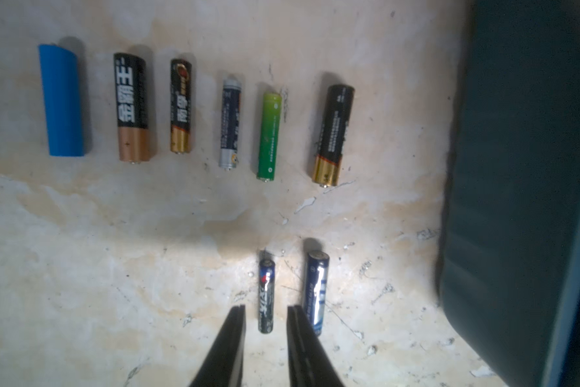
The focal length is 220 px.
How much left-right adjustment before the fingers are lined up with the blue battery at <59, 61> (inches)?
4.0 left
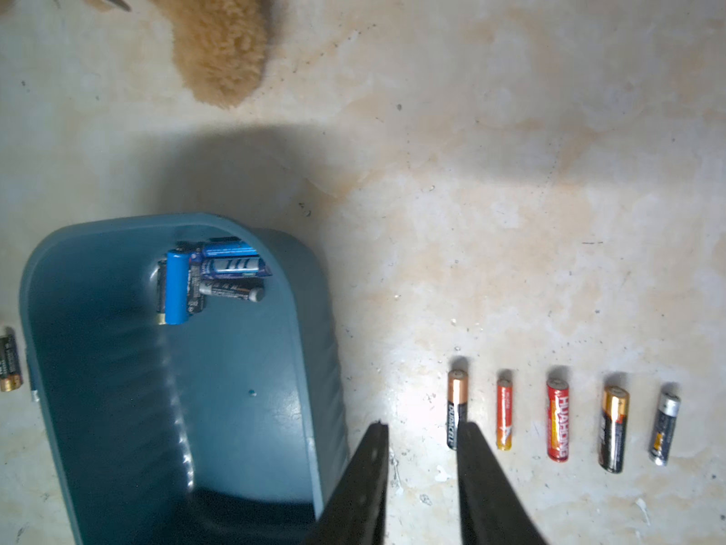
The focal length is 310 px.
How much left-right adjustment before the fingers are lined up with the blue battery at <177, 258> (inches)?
6.3 left
